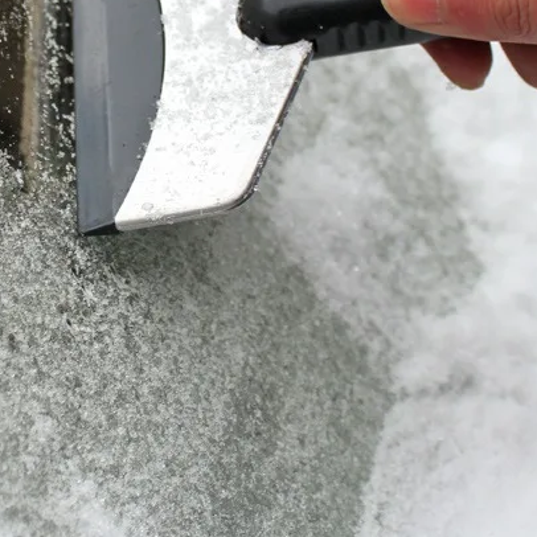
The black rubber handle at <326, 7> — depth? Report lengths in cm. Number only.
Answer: 39.2
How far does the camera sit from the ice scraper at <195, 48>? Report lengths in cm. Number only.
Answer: 40.4
